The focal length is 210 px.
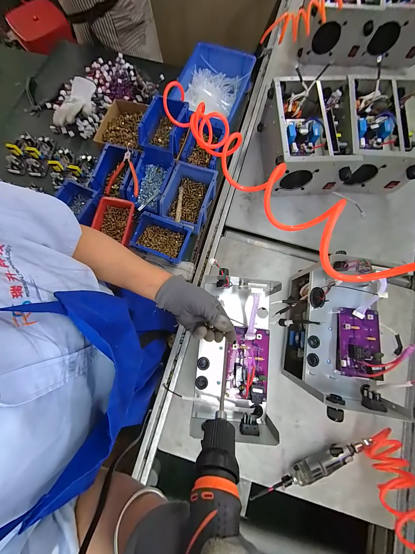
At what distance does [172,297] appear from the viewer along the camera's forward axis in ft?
1.146

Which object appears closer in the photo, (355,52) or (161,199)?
(161,199)

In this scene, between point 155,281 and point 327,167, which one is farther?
point 327,167

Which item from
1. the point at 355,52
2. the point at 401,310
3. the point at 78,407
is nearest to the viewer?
the point at 78,407

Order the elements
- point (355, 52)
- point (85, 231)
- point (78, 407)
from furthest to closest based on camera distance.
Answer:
1. point (355, 52)
2. point (85, 231)
3. point (78, 407)

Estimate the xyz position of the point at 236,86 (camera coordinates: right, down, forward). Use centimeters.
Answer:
(10.0, -65.0, 70.8)

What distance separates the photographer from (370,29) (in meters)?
0.674

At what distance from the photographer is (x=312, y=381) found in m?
0.437

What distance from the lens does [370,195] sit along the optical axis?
671 millimetres

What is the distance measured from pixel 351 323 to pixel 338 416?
0.184 meters

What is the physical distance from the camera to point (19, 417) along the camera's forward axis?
0.557ft

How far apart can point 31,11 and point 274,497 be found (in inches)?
103.17

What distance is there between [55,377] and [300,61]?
119.3 cm

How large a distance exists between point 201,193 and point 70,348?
1.756 feet

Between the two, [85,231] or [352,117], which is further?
[352,117]

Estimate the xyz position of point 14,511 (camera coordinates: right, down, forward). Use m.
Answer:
(-0.160, 0.194, 0.171)

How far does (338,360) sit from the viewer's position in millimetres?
436

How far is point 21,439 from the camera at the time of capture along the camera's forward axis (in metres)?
0.171

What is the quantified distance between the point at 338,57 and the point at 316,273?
0.868m

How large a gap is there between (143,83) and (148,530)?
1.017m

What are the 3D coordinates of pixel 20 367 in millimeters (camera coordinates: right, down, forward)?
(-162, 78, 179)

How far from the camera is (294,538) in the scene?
522 mm

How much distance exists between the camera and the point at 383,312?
1.946ft
